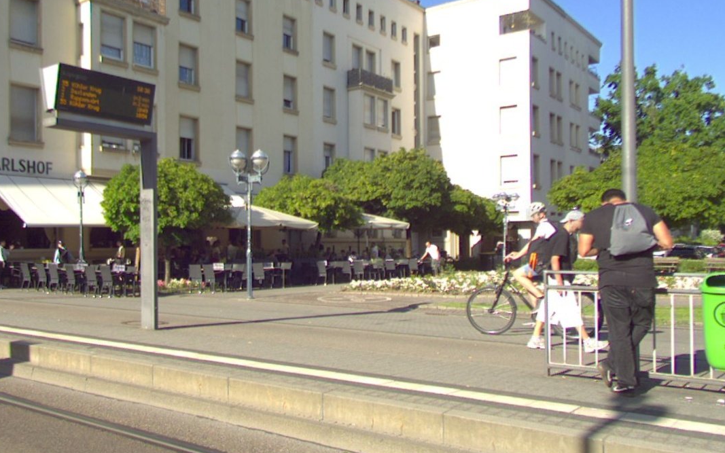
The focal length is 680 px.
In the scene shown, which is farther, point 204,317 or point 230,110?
point 230,110

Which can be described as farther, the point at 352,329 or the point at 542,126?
the point at 542,126

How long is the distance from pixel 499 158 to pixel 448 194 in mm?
14248

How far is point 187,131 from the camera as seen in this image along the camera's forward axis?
102 feet

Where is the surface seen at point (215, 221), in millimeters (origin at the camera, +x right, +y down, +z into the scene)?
(-4958, -175, 22439)

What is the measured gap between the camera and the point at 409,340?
364 inches

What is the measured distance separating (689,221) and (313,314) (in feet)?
84.2

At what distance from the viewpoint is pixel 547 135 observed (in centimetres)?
5128

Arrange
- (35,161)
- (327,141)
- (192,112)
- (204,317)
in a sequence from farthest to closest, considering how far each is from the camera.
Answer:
(327,141) → (192,112) → (35,161) → (204,317)

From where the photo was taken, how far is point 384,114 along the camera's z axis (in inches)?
1785

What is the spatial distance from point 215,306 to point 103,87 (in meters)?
7.61

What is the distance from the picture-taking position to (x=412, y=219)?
118 ft

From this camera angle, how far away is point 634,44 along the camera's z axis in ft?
20.4

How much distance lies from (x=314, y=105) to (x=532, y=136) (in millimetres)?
16514

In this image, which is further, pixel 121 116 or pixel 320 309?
pixel 320 309

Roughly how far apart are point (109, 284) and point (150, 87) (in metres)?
9.85

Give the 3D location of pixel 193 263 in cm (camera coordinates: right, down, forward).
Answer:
(-636, 138, 2489)

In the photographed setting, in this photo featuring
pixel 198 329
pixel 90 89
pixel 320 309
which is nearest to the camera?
pixel 90 89

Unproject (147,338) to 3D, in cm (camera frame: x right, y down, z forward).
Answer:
(-278, 142, 849)

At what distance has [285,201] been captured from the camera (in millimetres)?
27885

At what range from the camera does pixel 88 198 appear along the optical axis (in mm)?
24433

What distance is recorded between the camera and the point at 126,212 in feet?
65.4

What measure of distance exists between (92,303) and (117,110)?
848 centimetres
